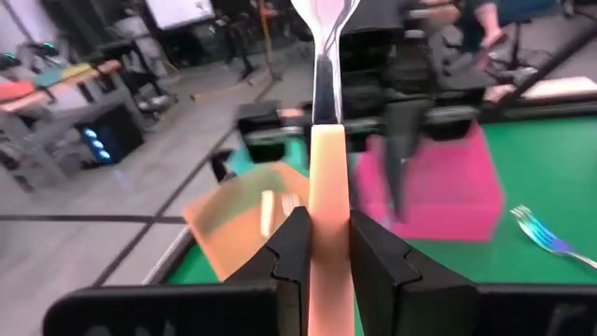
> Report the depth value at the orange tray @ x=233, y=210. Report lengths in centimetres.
Estimated at 53.8 centimetres.
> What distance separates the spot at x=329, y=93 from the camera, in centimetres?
The camera is 11.0 centimetres from the spot at x=329, y=93.
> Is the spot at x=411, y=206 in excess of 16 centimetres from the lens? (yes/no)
Yes
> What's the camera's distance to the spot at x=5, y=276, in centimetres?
I'd say 189.8 centimetres.
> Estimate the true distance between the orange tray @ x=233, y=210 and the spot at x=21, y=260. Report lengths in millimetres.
The distance is about 2356 millimetres.
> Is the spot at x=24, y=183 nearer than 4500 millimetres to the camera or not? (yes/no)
Yes
